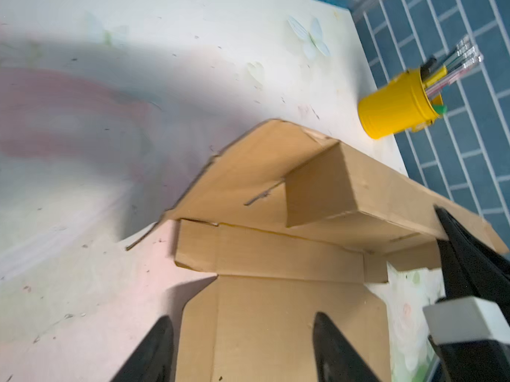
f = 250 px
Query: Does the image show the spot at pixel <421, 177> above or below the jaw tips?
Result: above
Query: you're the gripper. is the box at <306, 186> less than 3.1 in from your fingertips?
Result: no
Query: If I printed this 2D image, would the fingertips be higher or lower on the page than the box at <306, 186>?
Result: lower
